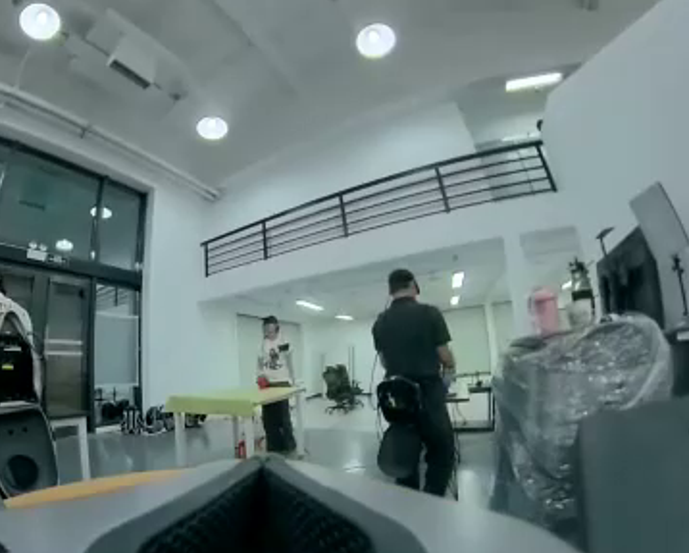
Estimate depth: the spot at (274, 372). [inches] 125.5 in
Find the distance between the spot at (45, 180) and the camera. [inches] 118.5 in
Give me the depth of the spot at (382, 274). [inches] 192.4 in
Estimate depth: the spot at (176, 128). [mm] 4656 mm
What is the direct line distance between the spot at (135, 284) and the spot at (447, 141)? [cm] 568.5 cm
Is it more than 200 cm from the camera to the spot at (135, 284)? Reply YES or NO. YES
